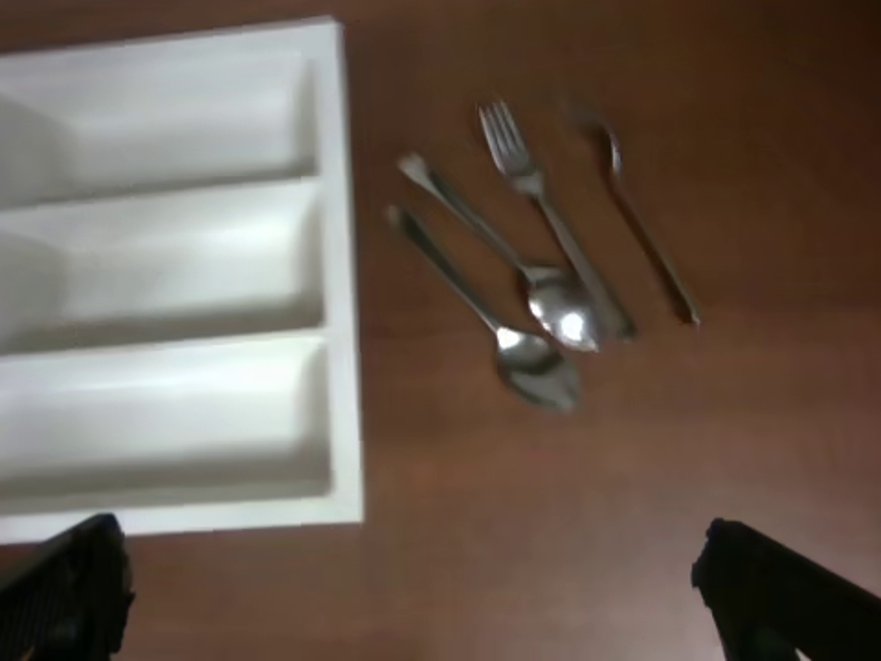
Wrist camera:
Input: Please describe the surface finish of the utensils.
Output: The utensils have a smooth, shiny metallic finish that reflects light.
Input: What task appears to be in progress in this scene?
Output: The robot or hand-held gripper appears to be sorting cutlery into a tray.
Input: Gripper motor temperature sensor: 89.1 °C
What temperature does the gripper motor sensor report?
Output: 89.1 °C
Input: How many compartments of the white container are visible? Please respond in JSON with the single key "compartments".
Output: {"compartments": 3}
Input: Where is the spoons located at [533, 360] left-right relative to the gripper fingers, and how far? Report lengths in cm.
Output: Right: 8.0 cm
